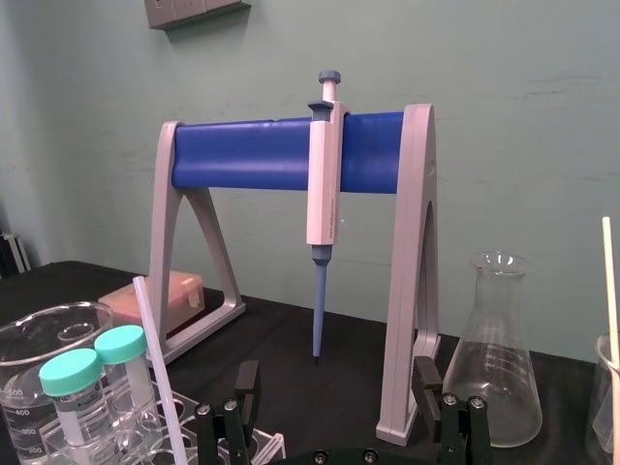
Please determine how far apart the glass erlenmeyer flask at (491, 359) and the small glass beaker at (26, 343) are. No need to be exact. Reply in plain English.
The glass erlenmeyer flask at (491, 359) and the small glass beaker at (26, 343) sit about 39 cm from each other.
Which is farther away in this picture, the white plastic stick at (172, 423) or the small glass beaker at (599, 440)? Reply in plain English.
Measured from the camera, the farther of the white plastic stick at (172, 423) and the small glass beaker at (599, 440) is the small glass beaker.
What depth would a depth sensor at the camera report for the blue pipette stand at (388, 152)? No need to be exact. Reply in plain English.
The blue pipette stand at (388, 152) appears at a camera distance of 32 cm.
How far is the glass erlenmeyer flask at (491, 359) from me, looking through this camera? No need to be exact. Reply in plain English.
The glass erlenmeyer flask at (491, 359) has a depth from the camera of 30 cm.
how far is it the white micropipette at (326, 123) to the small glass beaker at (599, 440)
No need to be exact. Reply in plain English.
The small glass beaker at (599, 440) lies at a distance from the white micropipette at (326, 123) of about 33 cm.
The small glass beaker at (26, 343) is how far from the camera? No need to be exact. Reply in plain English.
In this image, the depth of the small glass beaker at (26, 343) is roughly 33 cm.
